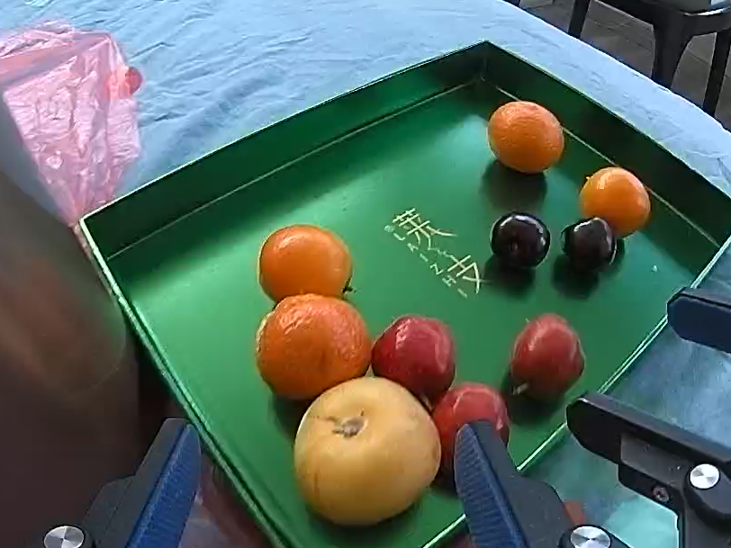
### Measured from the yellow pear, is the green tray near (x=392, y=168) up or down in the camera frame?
Up

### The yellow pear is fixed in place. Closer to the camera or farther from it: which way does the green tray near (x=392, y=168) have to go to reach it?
Closer

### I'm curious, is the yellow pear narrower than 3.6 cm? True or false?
False

